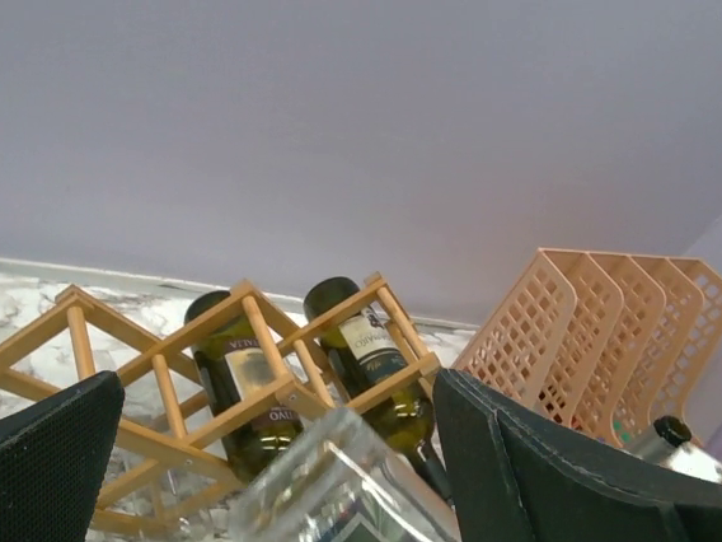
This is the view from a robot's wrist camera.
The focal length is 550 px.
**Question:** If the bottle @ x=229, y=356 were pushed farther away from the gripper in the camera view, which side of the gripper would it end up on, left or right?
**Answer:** left

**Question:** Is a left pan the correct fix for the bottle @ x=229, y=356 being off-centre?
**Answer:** yes

